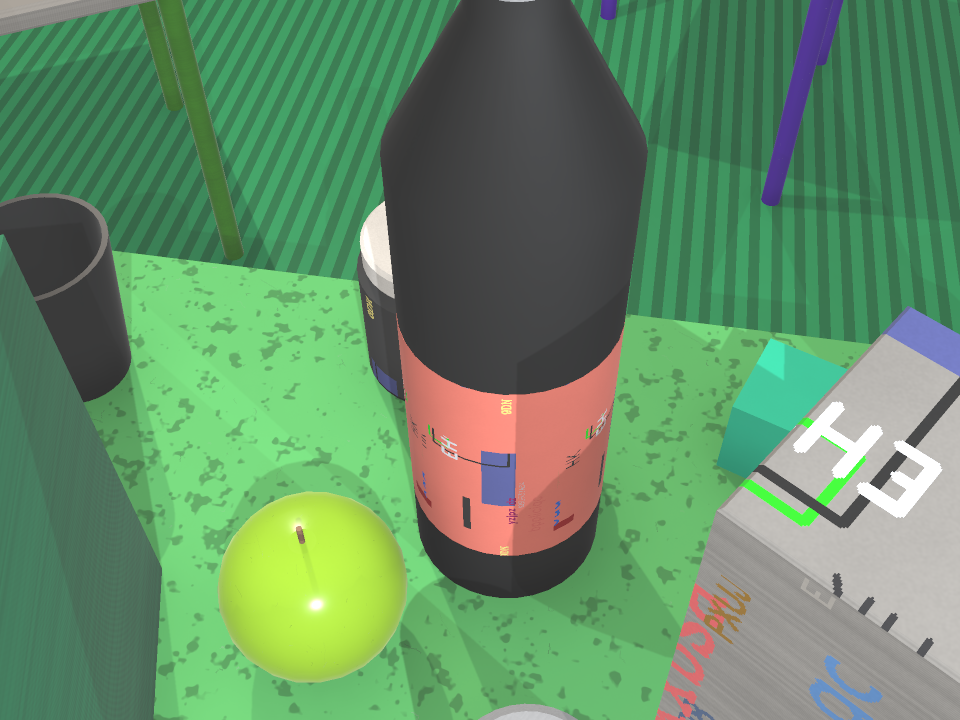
**Question:** At what distance from the camera does the cup at 83,304 appear? [mm] Leave out the unit.
**Answer:** 533

**Question:** What's the z-distance of point 69,305 from the camera? [mm] Leave out the unit.
**Answer:** 526

**Question:** Find the depth of point 857,284. [mm] Leave out the unit.
**Answer:** 1559

**Question:** What's the straight distance from the cup at 83,304 over to point 857,284? [mm] Leave out the unit.
**Answer:** 1260

